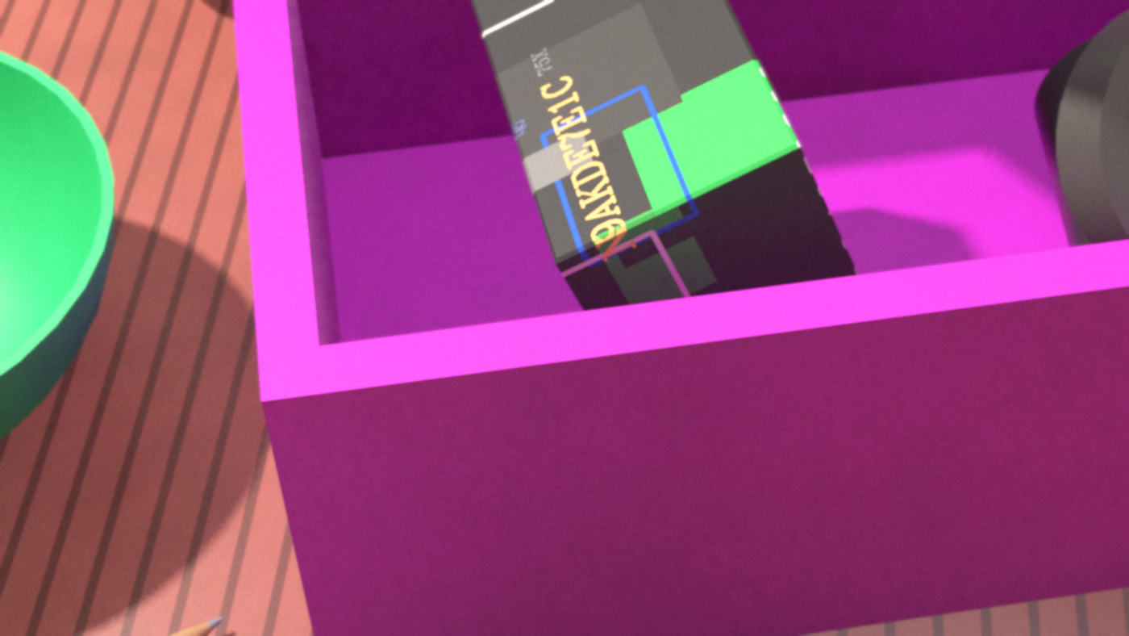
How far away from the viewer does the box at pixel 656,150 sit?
About 17.4 inches
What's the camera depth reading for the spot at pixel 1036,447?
About 17.6 inches
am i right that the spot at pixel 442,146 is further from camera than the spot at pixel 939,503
Yes
